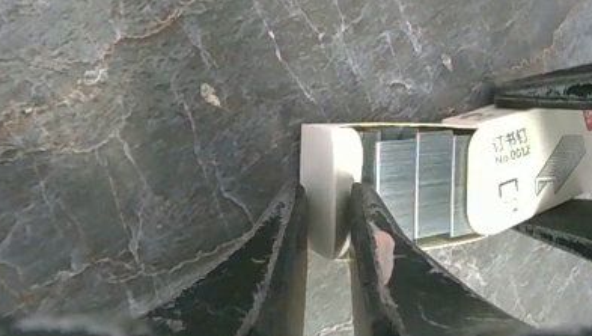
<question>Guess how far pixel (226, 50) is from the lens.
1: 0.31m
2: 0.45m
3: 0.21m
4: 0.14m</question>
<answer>4</answer>
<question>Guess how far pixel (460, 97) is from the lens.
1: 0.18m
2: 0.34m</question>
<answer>1</answer>
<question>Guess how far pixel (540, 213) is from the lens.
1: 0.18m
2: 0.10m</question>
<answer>1</answer>
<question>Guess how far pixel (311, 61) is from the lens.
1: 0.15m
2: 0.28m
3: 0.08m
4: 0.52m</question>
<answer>1</answer>
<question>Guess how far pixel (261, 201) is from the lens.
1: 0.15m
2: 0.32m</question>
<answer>1</answer>
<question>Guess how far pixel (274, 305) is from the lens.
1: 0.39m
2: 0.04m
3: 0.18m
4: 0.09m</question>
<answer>4</answer>
